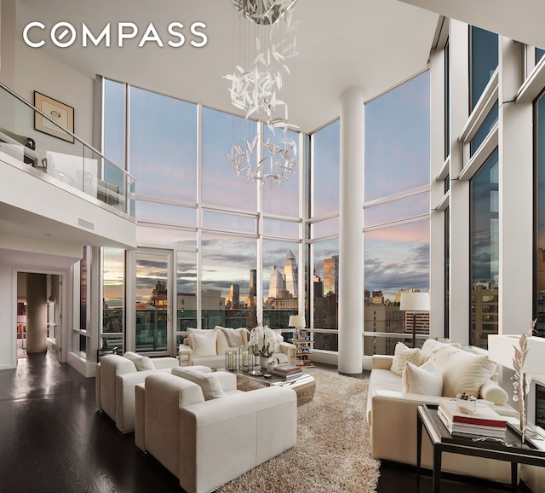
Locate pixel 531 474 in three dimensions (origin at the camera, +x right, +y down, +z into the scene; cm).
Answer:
(196, 172, 285)

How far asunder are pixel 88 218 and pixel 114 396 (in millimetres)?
2905

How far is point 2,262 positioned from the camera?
791 cm

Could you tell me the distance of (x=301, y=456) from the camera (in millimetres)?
3445

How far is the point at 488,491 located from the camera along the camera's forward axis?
9.53 feet

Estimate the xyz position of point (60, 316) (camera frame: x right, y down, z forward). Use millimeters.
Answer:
(-5219, 1705, 9266)

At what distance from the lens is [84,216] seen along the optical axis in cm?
581

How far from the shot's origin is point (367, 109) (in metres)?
8.57

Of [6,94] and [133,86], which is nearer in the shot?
[6,94]

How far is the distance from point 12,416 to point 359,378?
541 cm

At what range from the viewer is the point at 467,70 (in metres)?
5.30

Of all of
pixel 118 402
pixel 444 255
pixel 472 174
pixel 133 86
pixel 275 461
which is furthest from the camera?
pixel 133 86

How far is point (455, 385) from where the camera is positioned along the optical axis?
3.42 m

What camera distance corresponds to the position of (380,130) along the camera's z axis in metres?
8.26

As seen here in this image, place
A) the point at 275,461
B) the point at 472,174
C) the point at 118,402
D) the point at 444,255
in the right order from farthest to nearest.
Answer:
the point at 444,255 → the point at 472,174 → the point at 118,402 → the point at 275,461

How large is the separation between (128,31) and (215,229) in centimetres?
433

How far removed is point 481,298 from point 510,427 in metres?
2.38

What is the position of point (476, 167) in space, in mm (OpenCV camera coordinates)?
(2538, -980, 4695)

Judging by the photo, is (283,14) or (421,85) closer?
(283,14)

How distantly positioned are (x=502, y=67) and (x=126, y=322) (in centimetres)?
750

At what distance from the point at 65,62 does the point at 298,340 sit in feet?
24.1

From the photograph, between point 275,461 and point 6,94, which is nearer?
point 275,461

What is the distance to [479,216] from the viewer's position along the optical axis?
15.9ft
